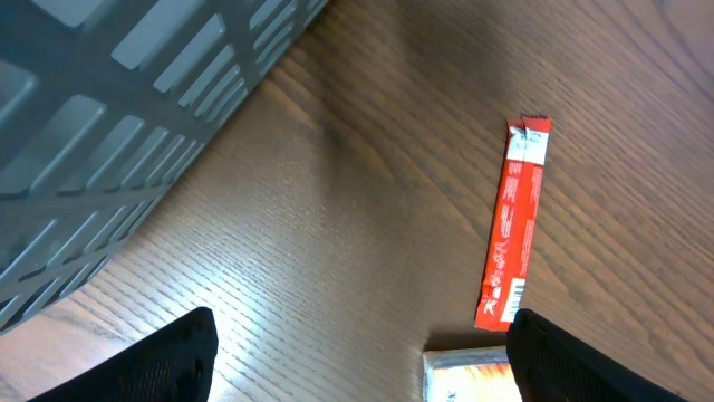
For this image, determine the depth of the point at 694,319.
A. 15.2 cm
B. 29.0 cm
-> B.
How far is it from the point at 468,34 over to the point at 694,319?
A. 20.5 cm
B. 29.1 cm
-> B.
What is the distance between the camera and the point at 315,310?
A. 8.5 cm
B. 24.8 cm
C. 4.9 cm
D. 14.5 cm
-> B.
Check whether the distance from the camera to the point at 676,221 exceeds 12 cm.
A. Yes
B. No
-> A.
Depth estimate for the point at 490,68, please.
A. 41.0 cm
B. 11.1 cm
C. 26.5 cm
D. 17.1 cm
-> C.
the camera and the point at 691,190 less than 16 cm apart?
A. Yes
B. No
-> B.
